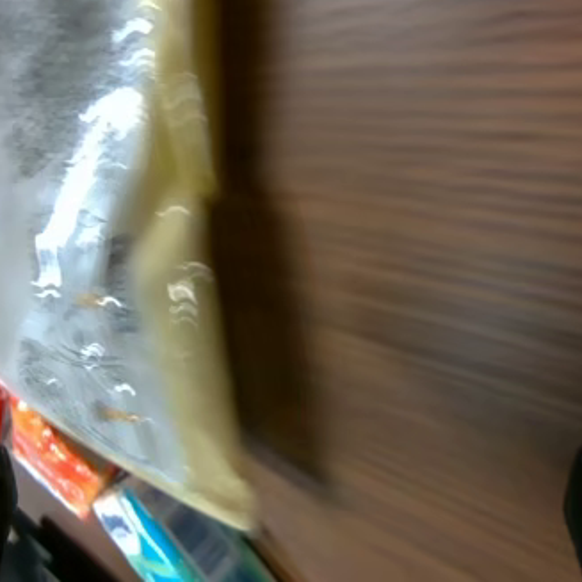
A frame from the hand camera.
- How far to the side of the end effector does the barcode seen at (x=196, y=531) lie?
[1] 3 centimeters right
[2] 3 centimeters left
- [2]
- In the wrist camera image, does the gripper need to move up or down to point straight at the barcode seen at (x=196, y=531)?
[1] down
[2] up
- [1]
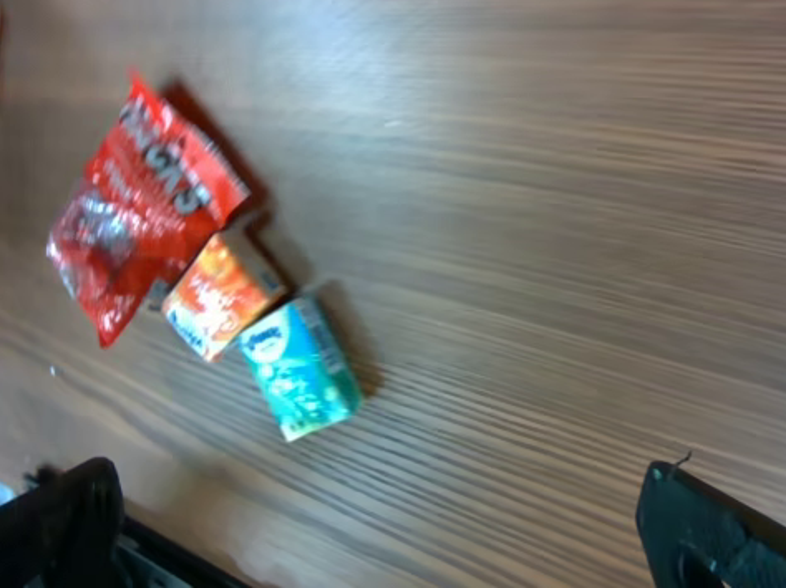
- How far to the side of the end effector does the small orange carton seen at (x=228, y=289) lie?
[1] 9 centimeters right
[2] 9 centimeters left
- [2]
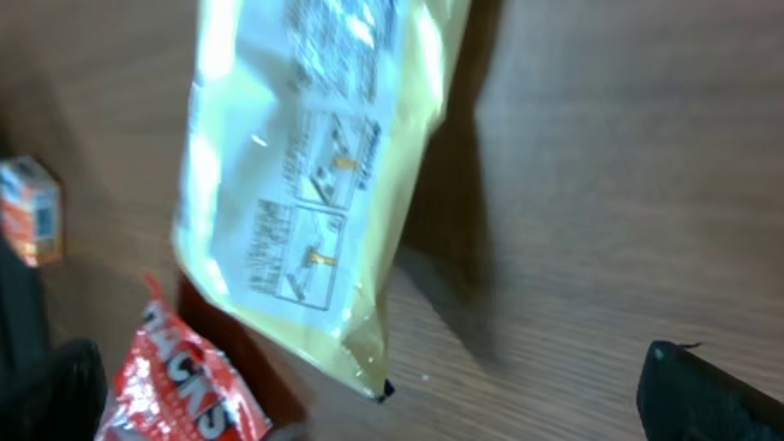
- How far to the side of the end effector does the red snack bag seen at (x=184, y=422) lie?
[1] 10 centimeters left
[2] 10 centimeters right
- [1]
